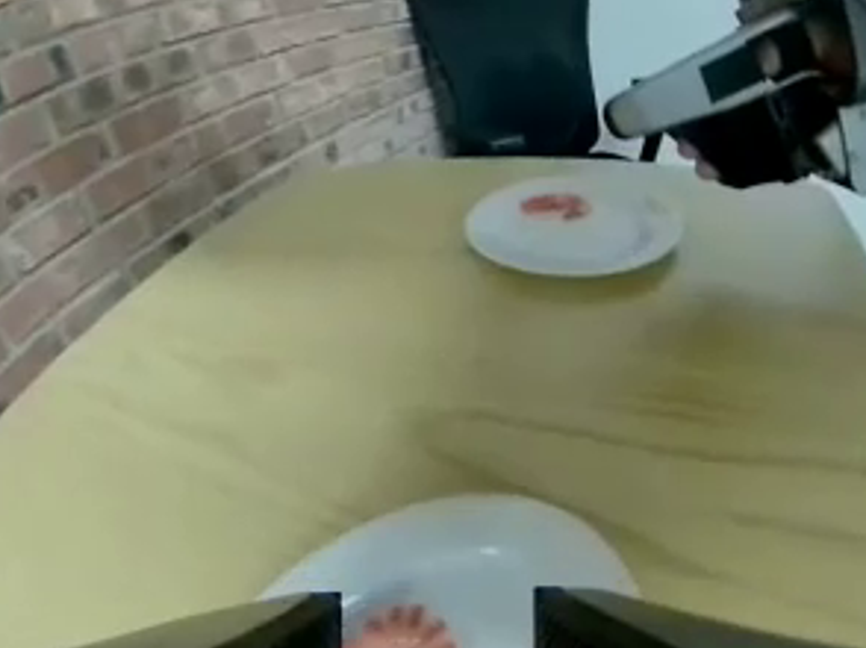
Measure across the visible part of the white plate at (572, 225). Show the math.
Actual size ≈ 15.2 cm
Edge pixels: (466, 225), (681, 225)
Size in the image = 681 - 466 = 215 px
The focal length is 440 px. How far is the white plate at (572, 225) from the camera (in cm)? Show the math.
Depth = focal length × actual size / size in the image = 440 × 15.2 / 215 = 31.1 cm
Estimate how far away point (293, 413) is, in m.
0.223
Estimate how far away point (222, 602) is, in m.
0.153
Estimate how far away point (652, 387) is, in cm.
19.2
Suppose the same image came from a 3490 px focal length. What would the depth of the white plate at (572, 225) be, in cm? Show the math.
Depth = focal length × actual size / size in the image = 3490 × 15.2 / 215 = 246.7 cm
